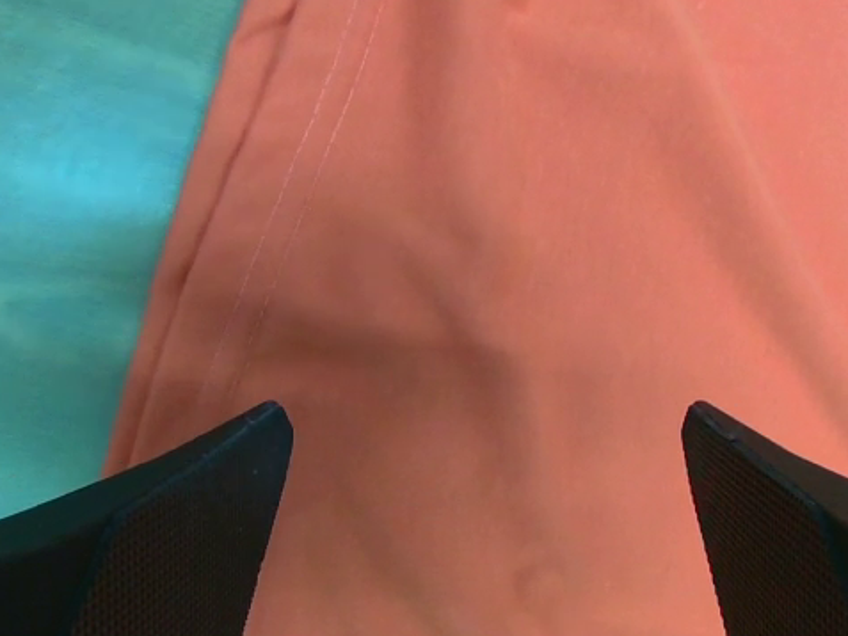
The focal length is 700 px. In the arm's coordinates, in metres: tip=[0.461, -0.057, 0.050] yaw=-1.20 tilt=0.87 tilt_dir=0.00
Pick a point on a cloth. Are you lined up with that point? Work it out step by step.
Cloth: pixel (564, 169)
Going straight down, the gripper lands at: (438, 394)
Error right in the image ≈ 0.035 m
Error up in the image ≈ 0.058 m
Image right, in the arm's axes = (cos(yaw), sin(yaw)) = (cos(-1.20), sin(-1.20)) = (0.362, -0.932)
Image up, in the arm's axes = (-sin(yaw), cos(yaw)) = (0.932, 0.362)
Move = error right · image right + error up · image up = 0.035 · (0.362, -0.932) + 0.058 · (0.932, 0.362) = (0.067, -0.012) m
Target = tip + move = (0.461, -0.057) + (0.067, -0.012) = (0.528, -0.069) m
Distance to move = √(0.067² + (-0.012)²) = 0.068 m
Lined up (within 0.02 m)? 0.068 ≥ 0.02, so no
